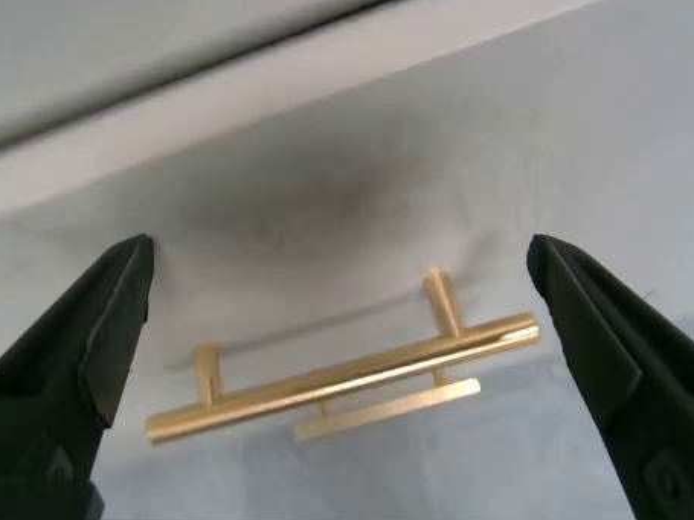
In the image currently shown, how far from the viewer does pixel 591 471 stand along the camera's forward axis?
1.807 feet

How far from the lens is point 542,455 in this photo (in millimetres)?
560

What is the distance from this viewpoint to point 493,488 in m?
0.563

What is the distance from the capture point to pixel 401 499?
1.914ft

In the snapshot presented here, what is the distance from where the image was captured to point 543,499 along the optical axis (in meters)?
0.554

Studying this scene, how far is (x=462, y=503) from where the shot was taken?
576 mm

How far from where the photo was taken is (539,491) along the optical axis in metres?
0.556
